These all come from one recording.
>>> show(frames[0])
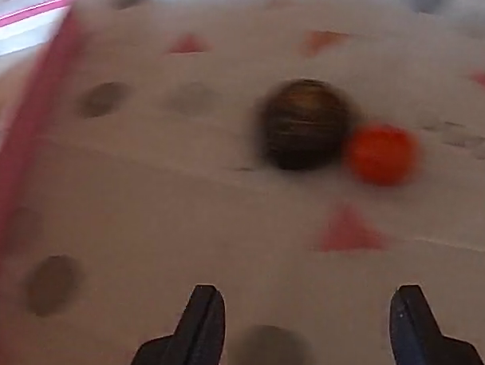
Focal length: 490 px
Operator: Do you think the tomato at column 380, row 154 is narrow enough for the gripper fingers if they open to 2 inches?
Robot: yes
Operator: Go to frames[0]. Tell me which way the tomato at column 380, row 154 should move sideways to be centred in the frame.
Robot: left
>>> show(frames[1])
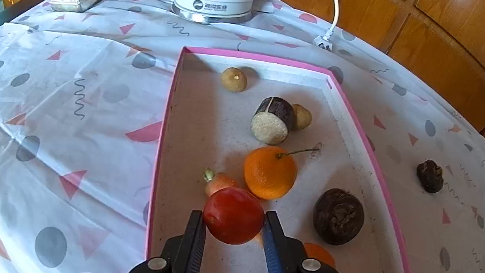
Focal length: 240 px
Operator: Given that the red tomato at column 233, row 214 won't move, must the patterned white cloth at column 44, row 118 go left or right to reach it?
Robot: right
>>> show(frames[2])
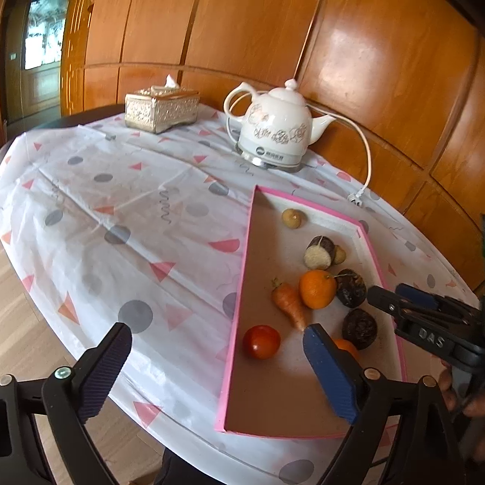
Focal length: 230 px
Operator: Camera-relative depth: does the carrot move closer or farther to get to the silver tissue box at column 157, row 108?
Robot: farther
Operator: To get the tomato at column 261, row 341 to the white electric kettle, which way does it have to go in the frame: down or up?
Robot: up
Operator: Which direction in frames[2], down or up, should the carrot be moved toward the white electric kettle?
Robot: up
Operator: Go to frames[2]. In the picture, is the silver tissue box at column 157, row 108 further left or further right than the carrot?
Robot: left
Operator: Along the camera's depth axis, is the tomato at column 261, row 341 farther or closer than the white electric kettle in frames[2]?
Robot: closer
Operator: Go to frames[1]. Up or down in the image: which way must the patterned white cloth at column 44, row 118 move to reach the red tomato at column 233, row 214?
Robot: down
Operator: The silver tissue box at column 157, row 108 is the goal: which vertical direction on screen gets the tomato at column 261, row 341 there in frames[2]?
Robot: up
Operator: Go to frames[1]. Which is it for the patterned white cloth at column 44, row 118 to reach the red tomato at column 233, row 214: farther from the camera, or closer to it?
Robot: closer
